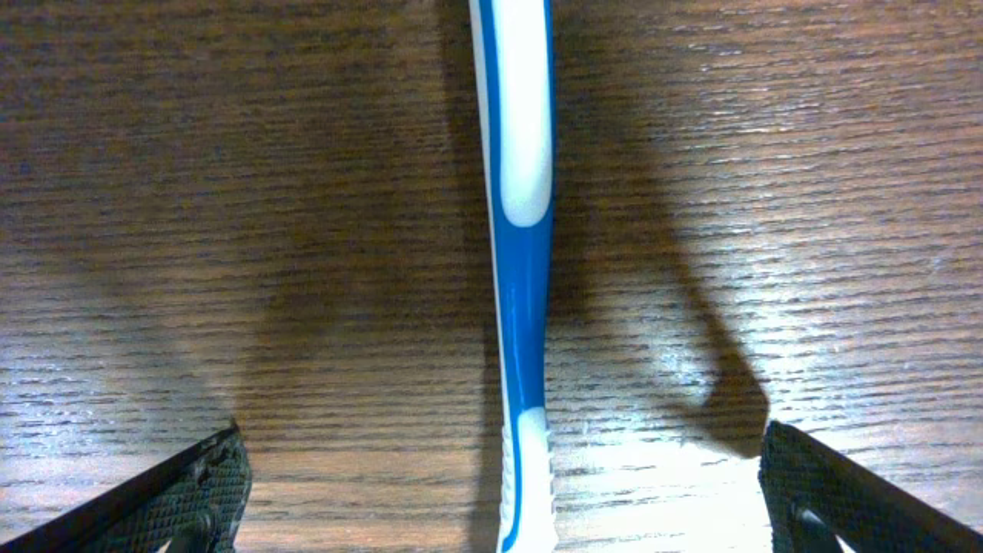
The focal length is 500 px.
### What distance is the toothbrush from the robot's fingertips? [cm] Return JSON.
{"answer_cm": 7.4}

